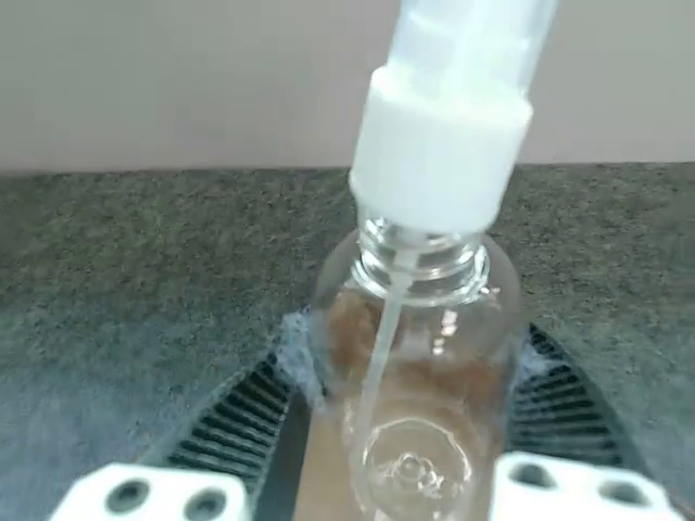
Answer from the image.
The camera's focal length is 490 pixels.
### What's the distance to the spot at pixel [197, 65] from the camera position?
roughly 294 millimetres

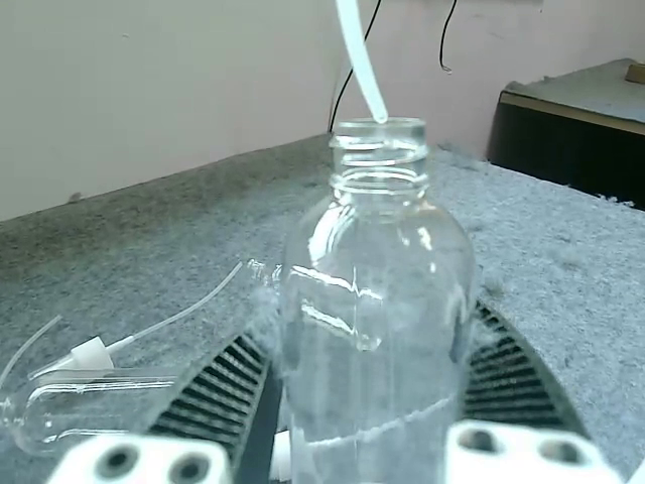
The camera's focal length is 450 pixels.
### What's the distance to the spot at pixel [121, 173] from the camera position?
roughly 501 millimetres

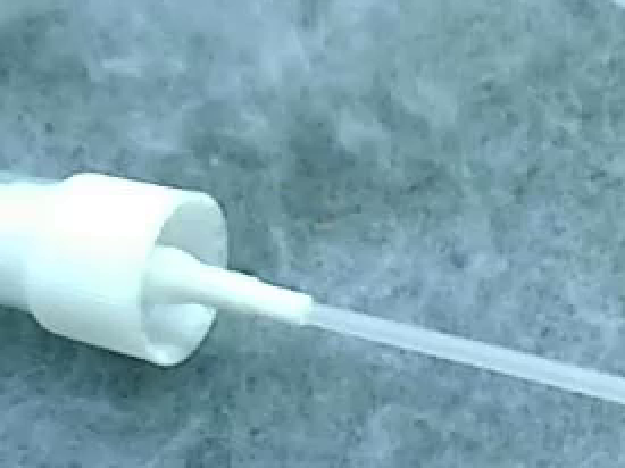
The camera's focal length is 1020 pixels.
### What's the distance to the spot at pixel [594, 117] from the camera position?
roughly 141 millimetres

